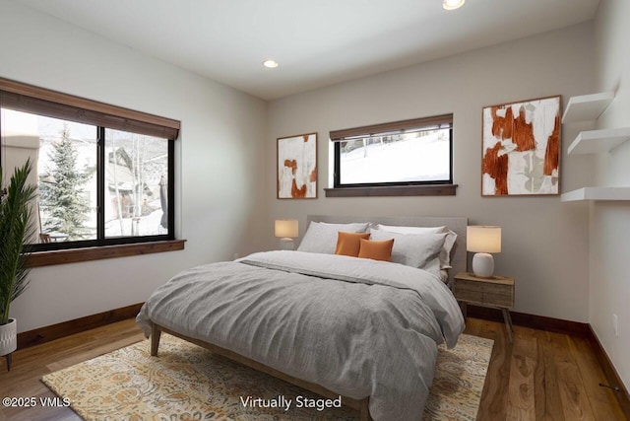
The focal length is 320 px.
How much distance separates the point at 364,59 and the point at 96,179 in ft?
9.82

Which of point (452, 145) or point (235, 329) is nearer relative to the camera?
point (235, 329)

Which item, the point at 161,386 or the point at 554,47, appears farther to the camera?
the point at 554,47

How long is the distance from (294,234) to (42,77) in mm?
2811

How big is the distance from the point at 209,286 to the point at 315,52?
8.32ft

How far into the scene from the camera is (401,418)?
1331 millimetres

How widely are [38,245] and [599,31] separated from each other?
4891mm

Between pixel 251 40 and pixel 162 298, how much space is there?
7.93 ft

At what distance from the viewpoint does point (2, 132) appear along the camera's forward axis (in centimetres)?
249

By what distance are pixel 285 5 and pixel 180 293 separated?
2311 millimetres

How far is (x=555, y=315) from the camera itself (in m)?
2.85

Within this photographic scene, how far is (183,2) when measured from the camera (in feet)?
8.09

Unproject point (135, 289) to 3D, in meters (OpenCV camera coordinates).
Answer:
(-1.86, 0.82, 3.29)

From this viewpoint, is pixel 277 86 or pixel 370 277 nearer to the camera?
pixel 370 277

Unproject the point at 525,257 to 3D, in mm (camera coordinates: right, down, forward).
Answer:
(1965, 442, 2969)

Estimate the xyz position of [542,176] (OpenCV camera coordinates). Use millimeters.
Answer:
(2056, -302, 2865)

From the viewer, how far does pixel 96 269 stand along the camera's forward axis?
2.99m

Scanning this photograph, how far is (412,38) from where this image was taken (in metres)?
2.99

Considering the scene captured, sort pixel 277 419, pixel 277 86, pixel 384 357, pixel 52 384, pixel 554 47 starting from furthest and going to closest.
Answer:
1. pixel 277 86
2. pixel 554 47
3. pixel 52 384
4. pixel 277 419
5. pixel 384 357

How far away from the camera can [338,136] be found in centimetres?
408

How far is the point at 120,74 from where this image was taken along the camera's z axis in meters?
3.11

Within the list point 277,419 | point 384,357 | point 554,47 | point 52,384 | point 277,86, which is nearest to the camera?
point 384,357

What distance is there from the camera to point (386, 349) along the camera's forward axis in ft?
4.67
